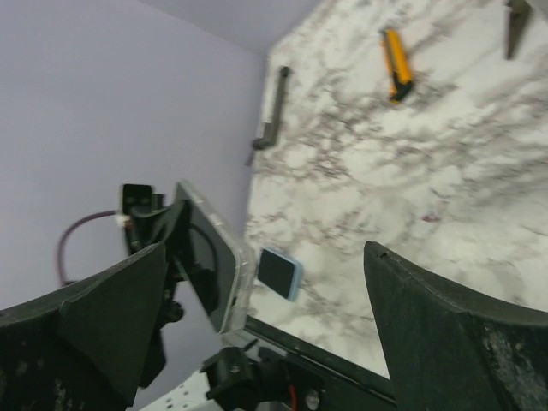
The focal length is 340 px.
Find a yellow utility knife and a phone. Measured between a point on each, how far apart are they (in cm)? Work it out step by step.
Yellow utility knife: at (396, 60), depth ≈ 46.4 cm
Phone: at (280, 271), depth ≈ 62.5 cm
Gap across the image ≈ 36.2 cm
Depth gap = 62.5 - 46.4 = 16.1 cm
Total distance = √(gap across the image² + depth gap²) = √(36.2² + 16.1²) = 39.6 cm
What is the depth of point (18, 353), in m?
0.07
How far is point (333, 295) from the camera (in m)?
0.52
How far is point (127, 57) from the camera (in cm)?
78.8
